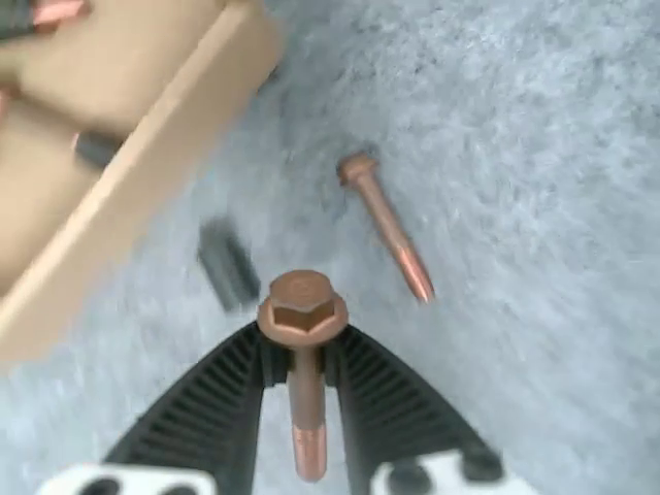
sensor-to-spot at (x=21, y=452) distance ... 24.5 centimeters.
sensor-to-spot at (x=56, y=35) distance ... 20.4 centimeters.
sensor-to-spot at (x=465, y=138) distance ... 20.4 centimeters.
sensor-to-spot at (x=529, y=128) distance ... 20.2 centimeters.
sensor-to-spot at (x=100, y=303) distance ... 22.8 centimeters.
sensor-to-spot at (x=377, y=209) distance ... 20.1 centimeters.
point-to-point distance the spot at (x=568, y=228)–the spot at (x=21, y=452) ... 29.6 centimeters.
